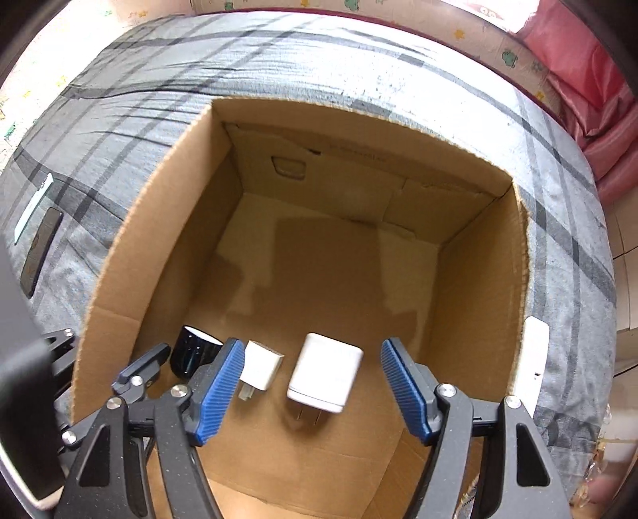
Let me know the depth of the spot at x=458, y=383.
roughly 0.123 m
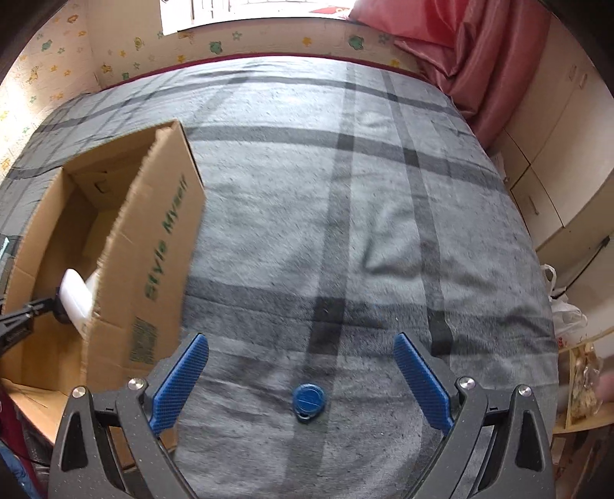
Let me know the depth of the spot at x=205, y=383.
roughly 0.179 m
